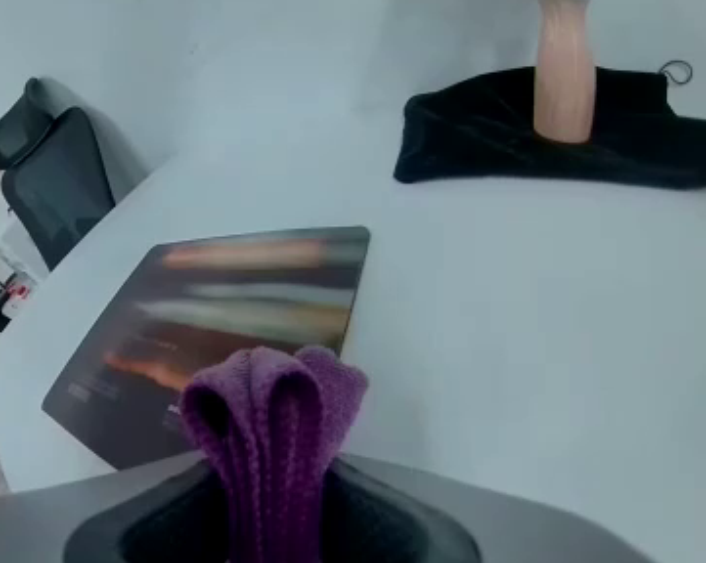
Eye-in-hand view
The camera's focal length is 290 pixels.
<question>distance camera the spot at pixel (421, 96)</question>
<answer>The depth is 37 cm.</answer>
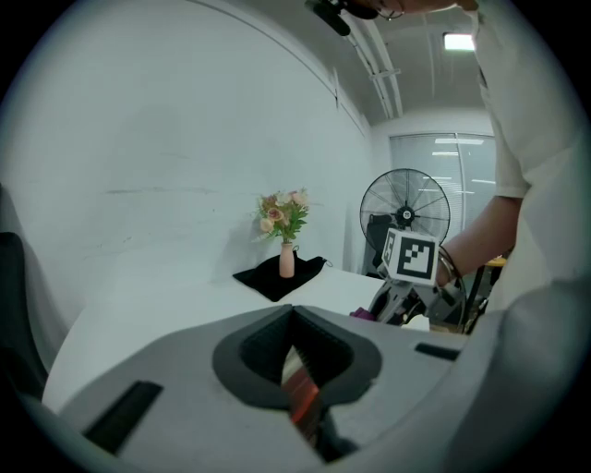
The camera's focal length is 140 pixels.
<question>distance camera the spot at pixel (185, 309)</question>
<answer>The depth is 27 cm.</answer>
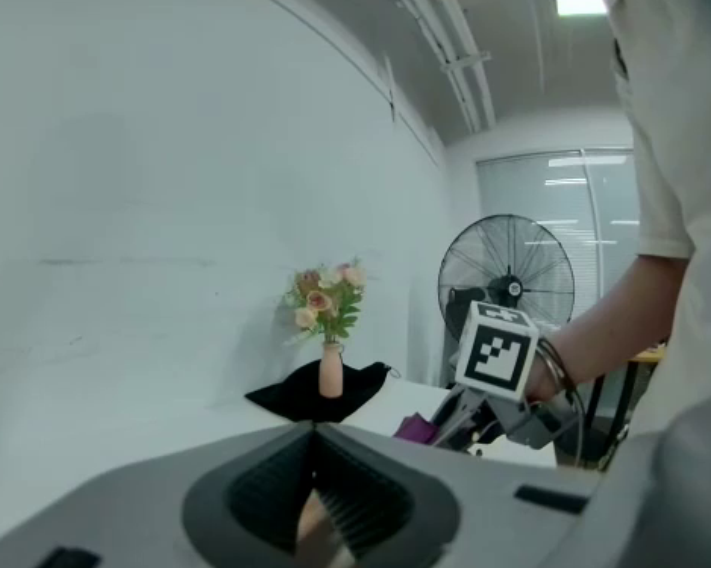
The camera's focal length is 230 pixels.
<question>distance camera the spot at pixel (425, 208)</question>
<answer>The depth is 150 cm.</answer>
